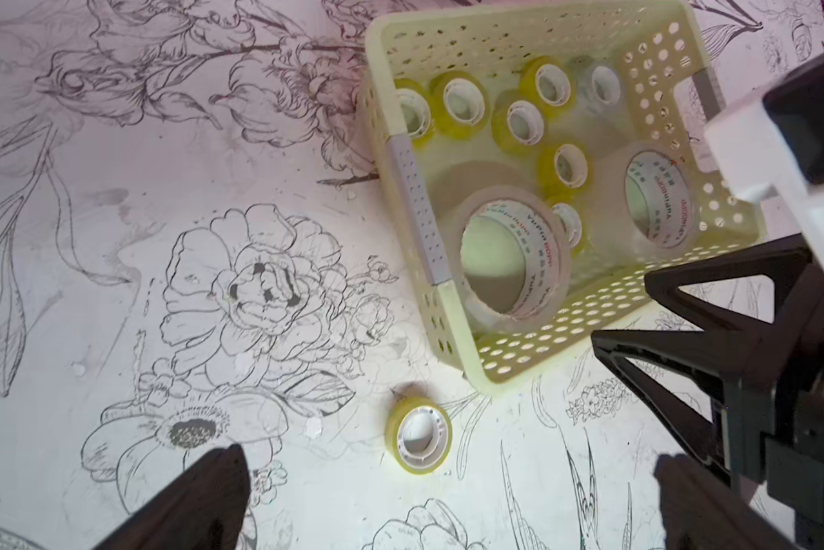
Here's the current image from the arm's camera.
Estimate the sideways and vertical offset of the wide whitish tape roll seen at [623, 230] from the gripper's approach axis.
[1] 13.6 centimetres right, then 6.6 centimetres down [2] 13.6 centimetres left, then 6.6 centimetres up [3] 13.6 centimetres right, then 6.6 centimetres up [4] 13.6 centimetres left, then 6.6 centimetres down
[1] 13.6 centimetres right, then 6.6 centimetres down
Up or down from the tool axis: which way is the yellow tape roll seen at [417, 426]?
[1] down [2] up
[1] down
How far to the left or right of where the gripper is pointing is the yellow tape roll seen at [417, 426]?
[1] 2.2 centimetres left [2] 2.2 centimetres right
[1] 2.2 centimetres left
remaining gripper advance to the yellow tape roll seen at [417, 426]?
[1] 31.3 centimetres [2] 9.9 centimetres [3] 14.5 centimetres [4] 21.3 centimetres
[3] 14.5 centimetres
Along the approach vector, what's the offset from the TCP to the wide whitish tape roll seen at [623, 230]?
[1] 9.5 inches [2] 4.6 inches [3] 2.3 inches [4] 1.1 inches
[1] 9.5 inches
